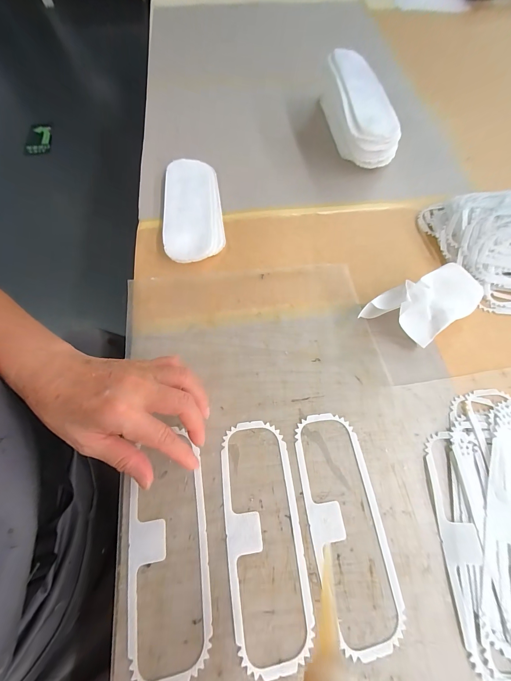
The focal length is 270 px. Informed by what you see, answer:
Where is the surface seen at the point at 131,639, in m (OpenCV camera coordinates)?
(-0.101, 0.243, 0.222)

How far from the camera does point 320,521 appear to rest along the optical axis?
26.0cm

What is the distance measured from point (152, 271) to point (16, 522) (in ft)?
0.91

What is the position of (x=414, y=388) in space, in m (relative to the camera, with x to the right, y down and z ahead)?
(0.182, 0.055, 0.312)

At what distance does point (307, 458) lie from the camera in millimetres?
282

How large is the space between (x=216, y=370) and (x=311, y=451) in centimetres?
13.4

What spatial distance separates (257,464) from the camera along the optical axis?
27.8 cm

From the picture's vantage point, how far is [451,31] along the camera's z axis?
770 mm

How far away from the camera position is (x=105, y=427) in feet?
0.67

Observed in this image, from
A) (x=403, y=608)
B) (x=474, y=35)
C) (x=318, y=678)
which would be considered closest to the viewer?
(x=318, y=678)

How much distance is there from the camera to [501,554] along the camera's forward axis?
0.25m

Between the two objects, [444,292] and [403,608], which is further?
[444,292]

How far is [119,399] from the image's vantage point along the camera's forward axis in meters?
0.21

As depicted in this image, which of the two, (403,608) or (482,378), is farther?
(482,378)

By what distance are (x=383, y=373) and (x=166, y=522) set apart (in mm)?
274

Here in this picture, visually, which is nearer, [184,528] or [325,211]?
[184,528]

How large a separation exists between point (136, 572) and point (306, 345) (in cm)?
27.3

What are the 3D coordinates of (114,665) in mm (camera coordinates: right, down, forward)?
(-110, 255, 214)

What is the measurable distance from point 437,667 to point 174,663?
0.21 metres

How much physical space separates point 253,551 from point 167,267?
0.33 meters

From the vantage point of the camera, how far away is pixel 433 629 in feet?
0.76

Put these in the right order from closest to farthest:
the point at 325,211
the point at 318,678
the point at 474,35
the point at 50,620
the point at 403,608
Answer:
the point at 318,678 < the point at 403,608 < the point at 50,620 < the point at 325,211 < the point at 474,35

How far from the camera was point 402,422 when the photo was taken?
29.8 centimetres
